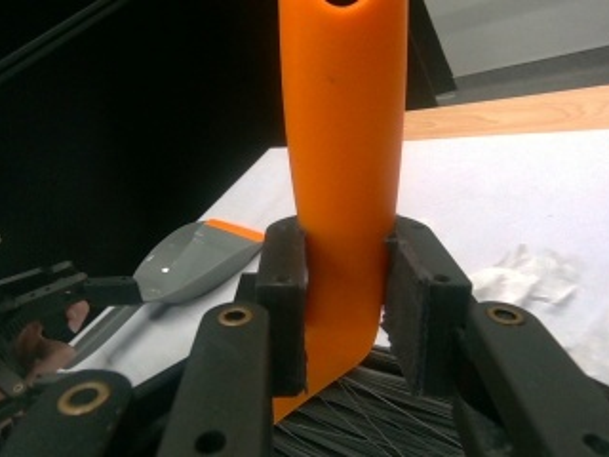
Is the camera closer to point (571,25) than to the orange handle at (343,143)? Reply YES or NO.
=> NO.
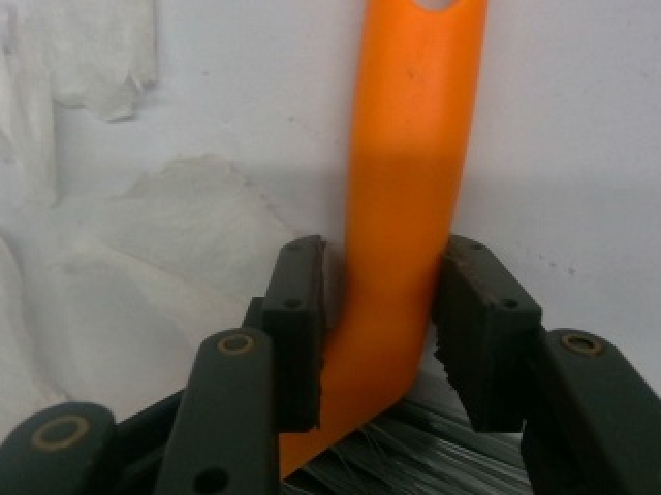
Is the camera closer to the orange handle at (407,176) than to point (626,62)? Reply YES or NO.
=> YES.
